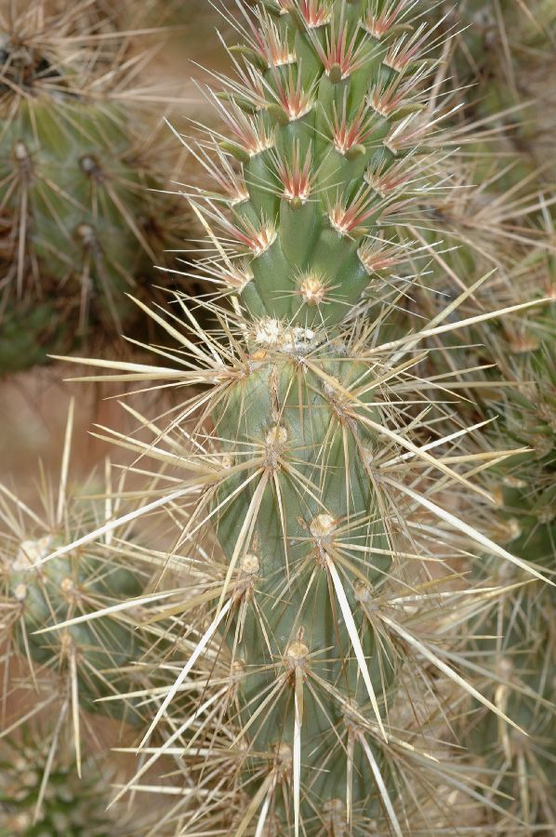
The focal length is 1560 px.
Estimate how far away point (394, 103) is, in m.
0.253
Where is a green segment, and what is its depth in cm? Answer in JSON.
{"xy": [300, 555], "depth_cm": 25.7}
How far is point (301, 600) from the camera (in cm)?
26.2
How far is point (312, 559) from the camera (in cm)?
25.5
